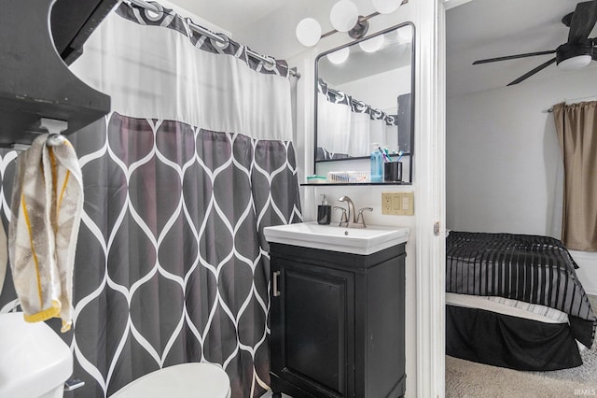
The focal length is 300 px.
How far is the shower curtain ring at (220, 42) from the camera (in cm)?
156.0
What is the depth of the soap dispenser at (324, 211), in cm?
180.5
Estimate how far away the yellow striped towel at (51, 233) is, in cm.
43.3
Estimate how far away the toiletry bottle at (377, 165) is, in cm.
162.4
